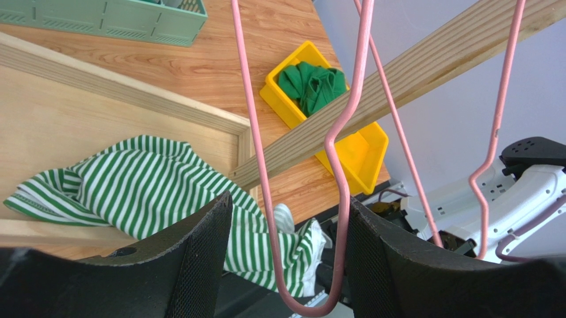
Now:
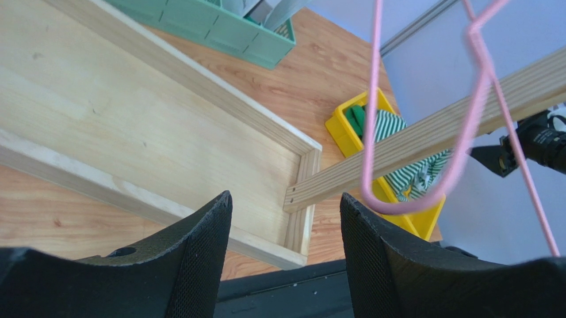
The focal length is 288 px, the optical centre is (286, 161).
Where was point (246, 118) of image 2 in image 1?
[170, 111]
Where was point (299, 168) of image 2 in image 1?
[238, 148]
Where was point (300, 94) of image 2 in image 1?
[228, 67]
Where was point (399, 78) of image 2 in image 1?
[333, 22]
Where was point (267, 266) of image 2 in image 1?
hidden
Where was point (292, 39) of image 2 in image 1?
[202, 11]
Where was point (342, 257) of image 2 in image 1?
[295, 222]
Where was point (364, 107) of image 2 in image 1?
[298, 66]
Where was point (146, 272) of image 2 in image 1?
on the gripper
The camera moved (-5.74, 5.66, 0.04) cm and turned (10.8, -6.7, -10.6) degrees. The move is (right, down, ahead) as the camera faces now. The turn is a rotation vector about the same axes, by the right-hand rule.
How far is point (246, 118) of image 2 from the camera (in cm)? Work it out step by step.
Match in image 1: (170, 111)
Lens distortion: small
Corrected for the turn = (170, 111) rotated by (-10.8, 6.7, 10.6) degrees = (215, 150)
Shift in y = 150 - 118 = 32 px
Pixels from centre = 150 - 161 = -11 px
Depth = (focal length * move down - pixels from centre * move ahead) / shift = (288 * 5.66 - (-11) * 0.04) / 32 = (1630.08 - (-0.44)) / 32 = 1630.52 / 32 = 51.0 cm
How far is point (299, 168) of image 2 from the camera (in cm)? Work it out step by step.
Match in image 1: (238, 148)
Lens distortion: small
Corrected for the turn = (238, 148) rotated by (-10.8, 6.7, 10.6) degrees = (270, 197)
Shift in x = 270 - 299 = -29 px
Pixels from centre = 270 - 286 = -16 px
Depth = (focal length * move right - pixels from centre * move ahead) / shift = (288 * (-5.74) - (-16) * 0.04) / (-29) = (-1653.12 - (-0.64)) / (-29) = -1652.48 / (-29) = 57.0 cm
